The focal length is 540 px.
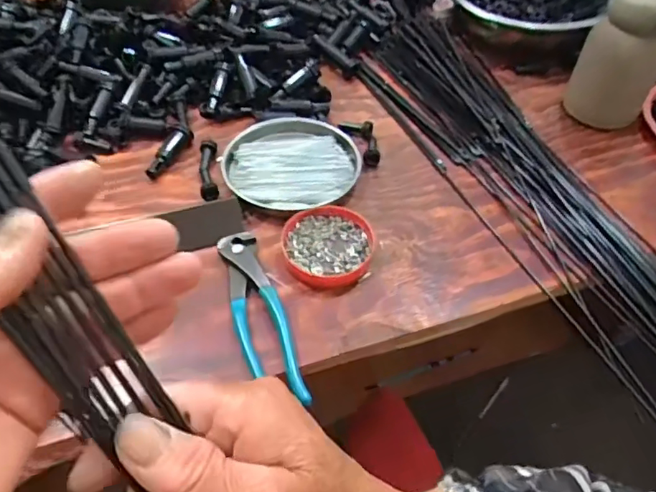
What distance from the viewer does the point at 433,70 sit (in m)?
0.665

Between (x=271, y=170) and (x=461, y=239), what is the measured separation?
0.200 metres

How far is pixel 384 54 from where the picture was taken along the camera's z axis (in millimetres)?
703

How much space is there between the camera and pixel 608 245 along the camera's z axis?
0.480m

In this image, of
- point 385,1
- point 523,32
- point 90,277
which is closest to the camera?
point 90,277

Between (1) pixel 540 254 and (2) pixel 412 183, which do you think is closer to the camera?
(1) pixel 540 254

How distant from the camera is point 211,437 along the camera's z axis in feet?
0.670

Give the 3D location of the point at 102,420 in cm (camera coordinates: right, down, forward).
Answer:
(-8.2, 6.4, 19.8)

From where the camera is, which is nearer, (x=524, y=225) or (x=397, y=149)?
(x=524, y=225)

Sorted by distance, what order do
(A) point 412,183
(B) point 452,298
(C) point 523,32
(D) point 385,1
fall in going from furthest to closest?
(D) point 385,1, (C) point 523,32, (A) point 412,183, (B) point 452,298

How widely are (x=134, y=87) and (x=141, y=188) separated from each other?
0.141 metres

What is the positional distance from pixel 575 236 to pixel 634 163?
17.1 cm

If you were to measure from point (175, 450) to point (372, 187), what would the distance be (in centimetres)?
39.3

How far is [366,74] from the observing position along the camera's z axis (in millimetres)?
687

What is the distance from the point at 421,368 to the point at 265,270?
35.86 inches

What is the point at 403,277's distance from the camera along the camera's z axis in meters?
0.470

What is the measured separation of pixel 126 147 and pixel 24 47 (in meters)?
0.165

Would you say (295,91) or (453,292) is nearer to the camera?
(453,292)

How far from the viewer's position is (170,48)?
2.115 ft

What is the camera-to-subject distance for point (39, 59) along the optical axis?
602 millimetres

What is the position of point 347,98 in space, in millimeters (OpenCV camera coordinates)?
(24, -179, 658)

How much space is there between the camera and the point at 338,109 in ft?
2.115

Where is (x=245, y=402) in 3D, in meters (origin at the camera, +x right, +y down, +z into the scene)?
(-0.031, 0.059, 0.202)
